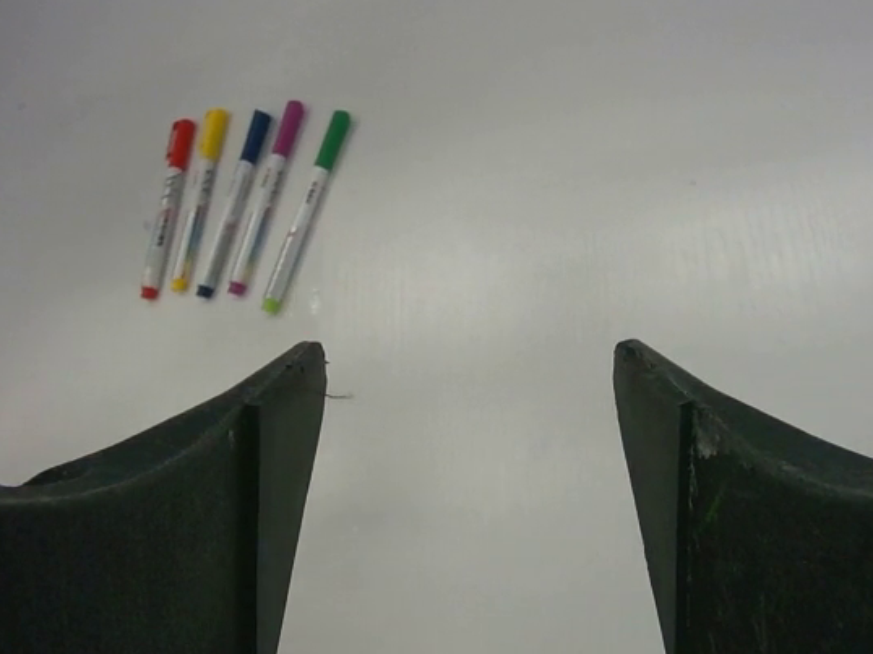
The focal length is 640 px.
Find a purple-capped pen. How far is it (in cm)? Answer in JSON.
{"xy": [252, 247], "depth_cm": 42.4}
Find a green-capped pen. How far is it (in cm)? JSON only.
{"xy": [341, 120], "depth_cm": 42.7}
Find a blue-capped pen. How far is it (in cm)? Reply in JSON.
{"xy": [262, 120], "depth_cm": 45.4}
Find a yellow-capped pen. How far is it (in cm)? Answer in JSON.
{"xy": [215, 124], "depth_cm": 47.1}
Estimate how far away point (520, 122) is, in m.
0.38
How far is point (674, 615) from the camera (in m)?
0.11
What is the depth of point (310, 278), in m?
0.41
